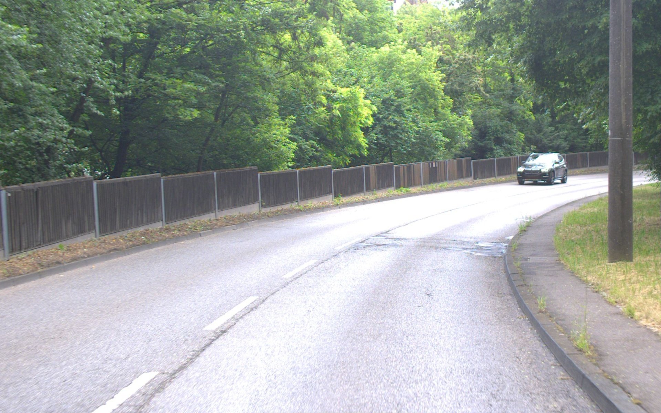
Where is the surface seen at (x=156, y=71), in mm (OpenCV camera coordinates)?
(-4247, -3231, 29198)

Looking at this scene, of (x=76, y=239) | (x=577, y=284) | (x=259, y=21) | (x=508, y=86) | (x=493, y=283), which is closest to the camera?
(x=577, y=284)

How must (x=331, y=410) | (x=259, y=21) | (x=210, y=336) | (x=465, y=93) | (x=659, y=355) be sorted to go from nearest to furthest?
(x=331, y=410), (x=659, y=355), (x=210, y=336), (x=259, y=21), (x=465, y=93)

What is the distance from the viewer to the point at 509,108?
68.0 m

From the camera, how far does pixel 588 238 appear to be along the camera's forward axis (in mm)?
24191

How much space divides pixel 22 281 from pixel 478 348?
7083mm

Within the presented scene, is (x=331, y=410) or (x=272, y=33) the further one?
(x=272, y=33)

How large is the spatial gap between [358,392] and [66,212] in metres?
11.3

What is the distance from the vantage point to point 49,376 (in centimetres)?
908

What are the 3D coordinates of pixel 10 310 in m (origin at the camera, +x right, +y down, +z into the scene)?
(-3.58, 1.22, 13.31)

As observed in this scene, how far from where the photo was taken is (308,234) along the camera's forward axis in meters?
27.0

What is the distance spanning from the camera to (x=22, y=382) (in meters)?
8.85

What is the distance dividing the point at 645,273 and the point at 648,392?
8.08 meters

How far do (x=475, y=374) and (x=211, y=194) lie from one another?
18446 millimetres

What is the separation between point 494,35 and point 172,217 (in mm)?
7573

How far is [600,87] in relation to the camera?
2527 centimetres

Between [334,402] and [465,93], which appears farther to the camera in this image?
[465,93]

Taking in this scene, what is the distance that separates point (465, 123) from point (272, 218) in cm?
2805

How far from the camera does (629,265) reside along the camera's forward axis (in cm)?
1680

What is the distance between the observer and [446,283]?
685 inches

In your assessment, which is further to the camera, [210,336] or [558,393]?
[210,336]

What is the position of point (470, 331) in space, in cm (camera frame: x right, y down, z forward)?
(148, 133, 1226)

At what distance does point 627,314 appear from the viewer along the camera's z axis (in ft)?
41.7
